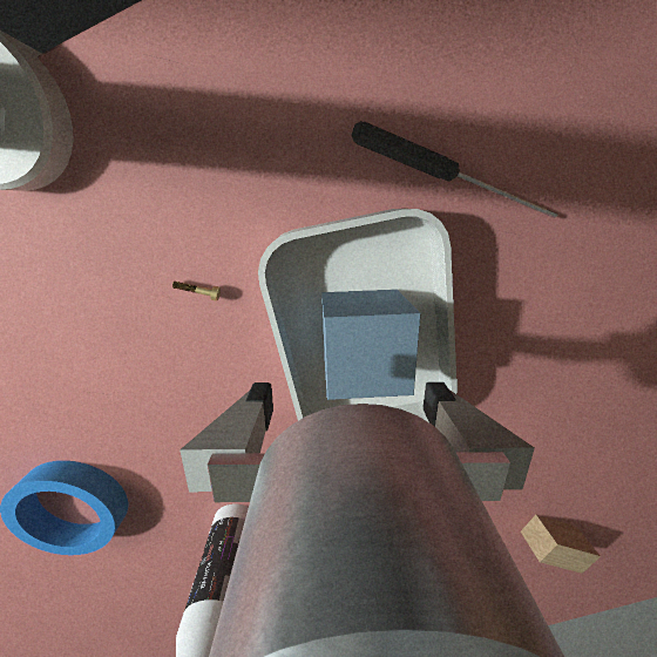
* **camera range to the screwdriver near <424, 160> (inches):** 8.1
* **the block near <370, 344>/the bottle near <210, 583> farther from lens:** bottle
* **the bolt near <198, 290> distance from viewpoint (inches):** 9.3
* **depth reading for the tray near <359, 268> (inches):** 9.5
